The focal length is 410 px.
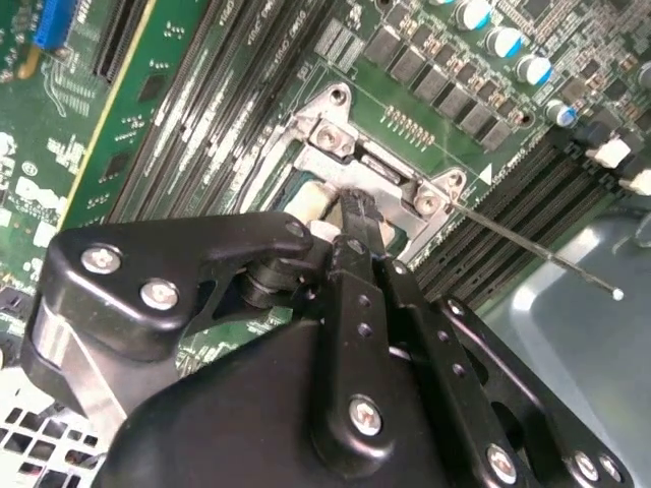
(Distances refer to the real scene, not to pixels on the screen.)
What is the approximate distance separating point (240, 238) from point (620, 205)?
0.157 m

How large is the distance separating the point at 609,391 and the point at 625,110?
0.328 feet

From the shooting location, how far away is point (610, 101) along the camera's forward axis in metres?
0.143

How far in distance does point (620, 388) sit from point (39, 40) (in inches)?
8.54

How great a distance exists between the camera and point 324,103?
0.140 metres

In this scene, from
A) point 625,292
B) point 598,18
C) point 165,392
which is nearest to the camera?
point 165,392

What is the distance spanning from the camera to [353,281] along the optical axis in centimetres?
9.8

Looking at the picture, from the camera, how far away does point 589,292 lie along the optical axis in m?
0.162

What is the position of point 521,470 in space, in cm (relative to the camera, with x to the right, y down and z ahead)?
(3.3, 3.8, 6.7)

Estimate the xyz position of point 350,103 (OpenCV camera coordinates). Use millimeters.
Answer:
(9, -48, 141)

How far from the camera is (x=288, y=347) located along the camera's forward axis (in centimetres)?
7.6

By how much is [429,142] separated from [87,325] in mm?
125

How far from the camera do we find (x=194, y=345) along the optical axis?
0.670 feet

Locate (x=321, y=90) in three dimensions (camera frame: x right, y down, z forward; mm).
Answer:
(-1, -52, 138)

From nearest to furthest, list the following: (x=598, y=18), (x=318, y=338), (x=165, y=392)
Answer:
1. (x=165, y=392)
2. (x=318, y=338)
3. (x=598, y=18)

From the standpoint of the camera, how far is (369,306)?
9.1 cm

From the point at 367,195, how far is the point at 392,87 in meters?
0.040

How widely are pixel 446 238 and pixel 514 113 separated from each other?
55 mm

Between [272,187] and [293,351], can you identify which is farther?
[272,187]

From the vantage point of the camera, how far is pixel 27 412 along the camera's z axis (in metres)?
0.238

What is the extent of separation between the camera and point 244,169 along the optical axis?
0.500 feet

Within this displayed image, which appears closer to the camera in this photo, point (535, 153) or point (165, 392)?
point (165, 392)

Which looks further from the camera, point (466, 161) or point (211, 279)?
point (466, 161)
